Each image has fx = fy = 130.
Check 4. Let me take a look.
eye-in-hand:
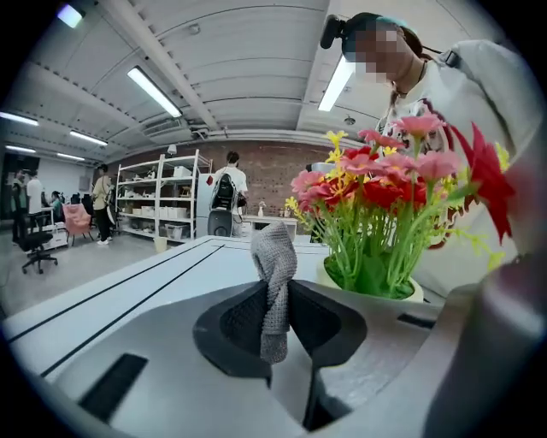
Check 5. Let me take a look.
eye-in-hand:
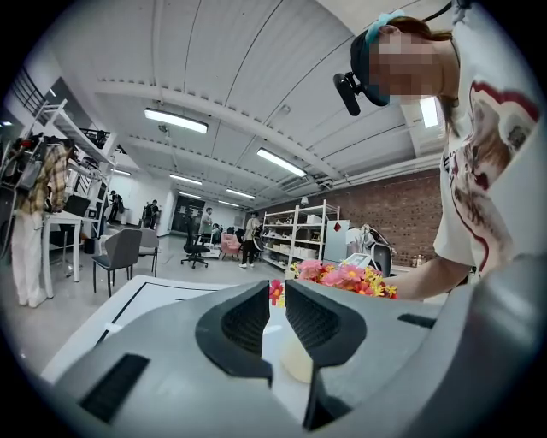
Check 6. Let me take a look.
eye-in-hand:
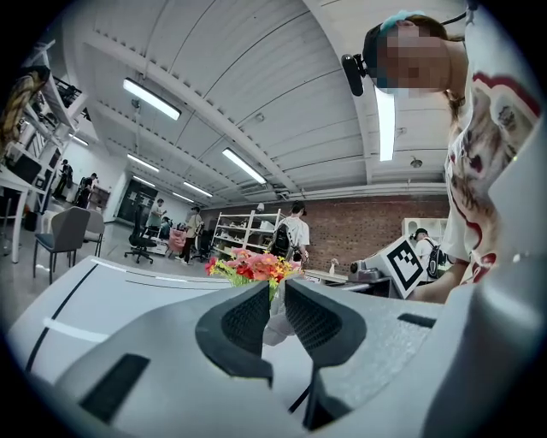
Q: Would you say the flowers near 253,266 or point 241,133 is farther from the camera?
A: Point 241,133
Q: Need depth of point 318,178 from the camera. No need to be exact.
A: ~317 cm
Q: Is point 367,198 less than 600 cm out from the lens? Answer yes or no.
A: Yes
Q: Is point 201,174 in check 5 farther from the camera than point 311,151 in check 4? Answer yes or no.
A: Yes
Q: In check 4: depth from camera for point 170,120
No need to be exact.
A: ~197 cm
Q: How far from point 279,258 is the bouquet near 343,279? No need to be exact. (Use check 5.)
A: ~465 cm
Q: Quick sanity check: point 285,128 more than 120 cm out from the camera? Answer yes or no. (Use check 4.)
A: Yes
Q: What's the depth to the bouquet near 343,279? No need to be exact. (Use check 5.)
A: ~14 cm
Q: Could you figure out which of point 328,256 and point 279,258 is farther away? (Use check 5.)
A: Point 279,258
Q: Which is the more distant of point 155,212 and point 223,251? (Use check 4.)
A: Point 155,212
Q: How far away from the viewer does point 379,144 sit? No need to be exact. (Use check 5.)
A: ~192 cm
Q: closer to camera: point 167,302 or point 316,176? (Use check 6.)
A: Point 167,302
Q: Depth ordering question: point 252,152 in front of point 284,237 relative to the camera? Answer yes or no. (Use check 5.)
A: Yes
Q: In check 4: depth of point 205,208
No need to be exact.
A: ~239 cm
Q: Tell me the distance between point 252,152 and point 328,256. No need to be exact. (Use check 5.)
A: ~308 cm
